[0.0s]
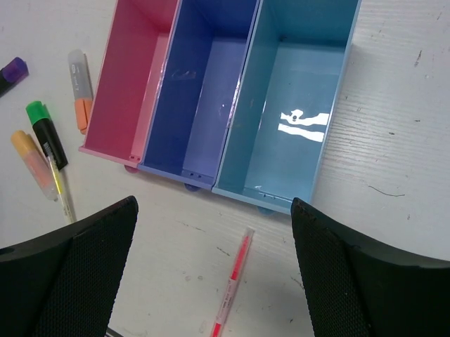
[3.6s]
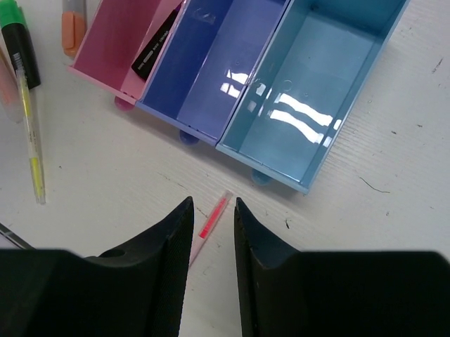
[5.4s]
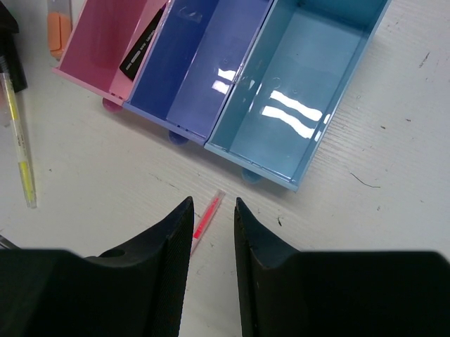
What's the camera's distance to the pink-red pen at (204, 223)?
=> Measured from the camera, the pink-red pen at (204, 223) is 27.9 centimetres away.
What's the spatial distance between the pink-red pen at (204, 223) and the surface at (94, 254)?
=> A straight line from the pink-red pen at (204, 223) to the surface at (94, 254) would be 13.2 centimetres long.
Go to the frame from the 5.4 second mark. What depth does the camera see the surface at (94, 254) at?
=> The camera sees the surface at (94, 254) at a depth of 30.3 centimetres.
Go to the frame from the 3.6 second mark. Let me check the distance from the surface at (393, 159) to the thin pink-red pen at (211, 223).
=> The thin pink-red pen at (211, 223) lies at a distance from the surface at (393, 159) of about 18.1 centimetres.
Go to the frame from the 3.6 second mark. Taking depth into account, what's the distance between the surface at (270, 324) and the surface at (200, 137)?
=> The distance separating the surface at (270, 324) and the surface at (200, 137) is roughly 16.3 centimetres.
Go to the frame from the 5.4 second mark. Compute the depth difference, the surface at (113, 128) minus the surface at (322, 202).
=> Relative to the surface at (322, 202), the surface at (113, 128) is further back by 4.2 centimetres.
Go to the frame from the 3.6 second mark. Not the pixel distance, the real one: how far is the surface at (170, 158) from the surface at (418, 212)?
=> The actual distance between the surface at (170, 158) and the surface at (418, 212) is close to 24.0 centimetres.
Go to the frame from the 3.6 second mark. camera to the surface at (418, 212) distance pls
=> The distance between the lens and the surface at (418, 212) is 24.2 centimetres.
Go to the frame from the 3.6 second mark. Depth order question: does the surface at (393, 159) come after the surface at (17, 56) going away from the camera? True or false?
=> False
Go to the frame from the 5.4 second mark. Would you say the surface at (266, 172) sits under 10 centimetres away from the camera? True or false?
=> False
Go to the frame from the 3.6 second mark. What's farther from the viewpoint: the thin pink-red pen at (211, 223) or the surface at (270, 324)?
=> Ranking the thin pink-red pen at (211, 223) and the surface at (270, 324) by depth, the farther comes out as the thin pink-red pen at (211, 223).
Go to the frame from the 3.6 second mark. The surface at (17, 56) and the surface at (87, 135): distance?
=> The segment joining the surface at (17, 56) and the surface at (87, 135) has a length of 12.5 centimetres.
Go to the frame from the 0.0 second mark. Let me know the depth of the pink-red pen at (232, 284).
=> The pink-red pen at (232, 284) lies at roughly 28.4 centimetres from the camera.
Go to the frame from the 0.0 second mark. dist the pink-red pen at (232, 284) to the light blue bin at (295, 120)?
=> The segment joining the pink-red pen at (232, 284) and the light blue bin at (295, 120) has a length of 17.9 centimetres.
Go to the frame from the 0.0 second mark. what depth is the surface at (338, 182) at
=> Measured from the camera, the surface at (338, 182) is 25.4 centimetres away.
